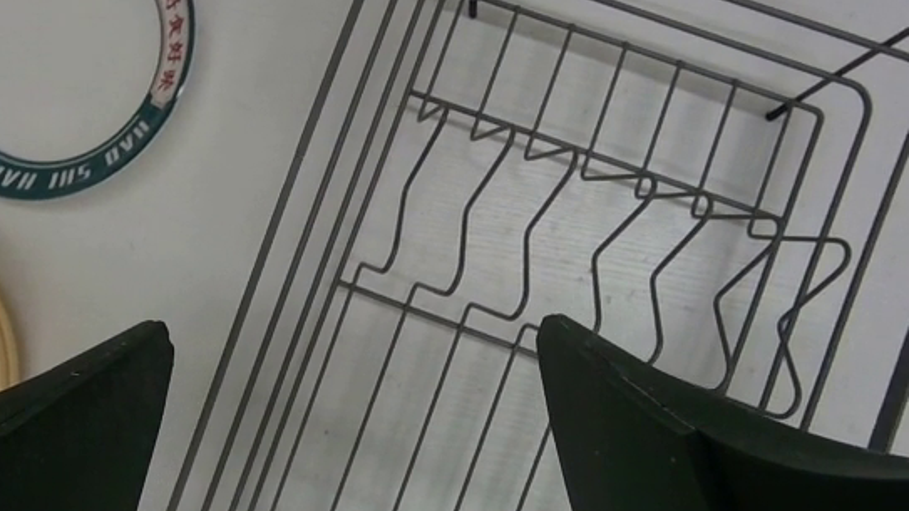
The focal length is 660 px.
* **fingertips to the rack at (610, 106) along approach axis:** 8.4 in
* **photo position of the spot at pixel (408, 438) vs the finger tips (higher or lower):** lower
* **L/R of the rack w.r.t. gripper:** right
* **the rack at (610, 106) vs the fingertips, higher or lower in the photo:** higher
